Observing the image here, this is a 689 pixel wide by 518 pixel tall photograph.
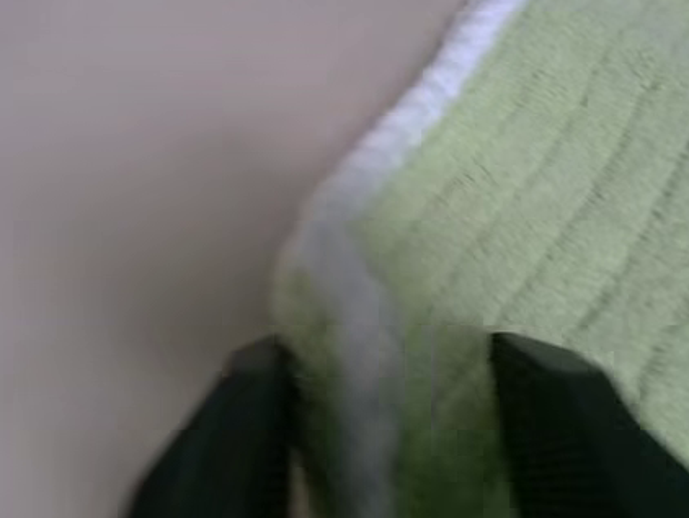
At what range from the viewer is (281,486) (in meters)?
0.076

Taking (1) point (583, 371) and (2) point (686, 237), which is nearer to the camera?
(1) point (583, 371)

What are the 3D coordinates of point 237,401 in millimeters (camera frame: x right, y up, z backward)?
(-12, -17, -74)

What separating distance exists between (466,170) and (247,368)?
0.058 m

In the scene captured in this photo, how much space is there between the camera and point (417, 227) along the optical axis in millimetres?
108

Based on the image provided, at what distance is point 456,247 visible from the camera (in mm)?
107

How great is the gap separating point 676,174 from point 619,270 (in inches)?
1.04

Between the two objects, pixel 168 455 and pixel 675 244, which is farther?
pixel 675 244

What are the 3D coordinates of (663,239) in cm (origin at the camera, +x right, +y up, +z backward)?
(5.5, 0.3, -11.3)

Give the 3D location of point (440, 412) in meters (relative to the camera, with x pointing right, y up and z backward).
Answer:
(0.014, -0.022, -0.090)

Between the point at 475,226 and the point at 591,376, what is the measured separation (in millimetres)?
40

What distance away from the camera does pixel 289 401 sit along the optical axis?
78mm

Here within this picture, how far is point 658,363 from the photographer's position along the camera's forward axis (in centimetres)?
10.0

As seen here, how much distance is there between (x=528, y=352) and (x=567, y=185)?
4.6cm

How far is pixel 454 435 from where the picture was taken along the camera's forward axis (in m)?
0.089

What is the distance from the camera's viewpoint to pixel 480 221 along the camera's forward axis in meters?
0.110

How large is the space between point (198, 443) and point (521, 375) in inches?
1.60

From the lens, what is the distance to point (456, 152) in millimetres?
118

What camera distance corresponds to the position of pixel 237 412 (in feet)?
0.238

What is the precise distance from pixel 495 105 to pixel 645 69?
0.034 meters
